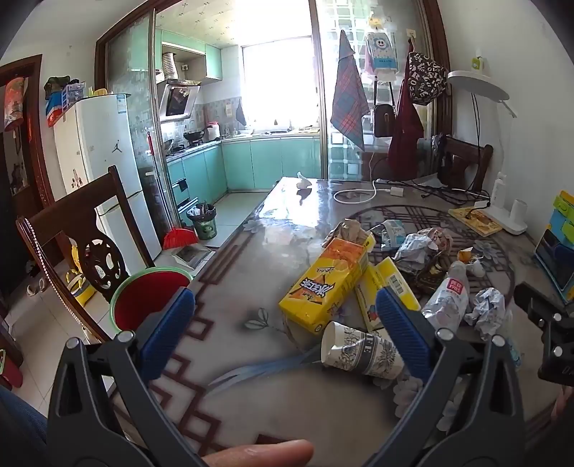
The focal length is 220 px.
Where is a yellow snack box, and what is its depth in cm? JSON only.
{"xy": [328, 284], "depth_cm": 26.7}
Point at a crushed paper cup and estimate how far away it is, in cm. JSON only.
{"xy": [360, 350], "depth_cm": 18.7}
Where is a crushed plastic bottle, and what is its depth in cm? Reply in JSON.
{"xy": [448, 299], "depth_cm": 19.7}
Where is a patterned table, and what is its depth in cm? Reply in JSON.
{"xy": [251, 273], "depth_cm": 37.7}
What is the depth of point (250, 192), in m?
3.03
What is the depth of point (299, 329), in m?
0.27
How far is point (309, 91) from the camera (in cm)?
267.2
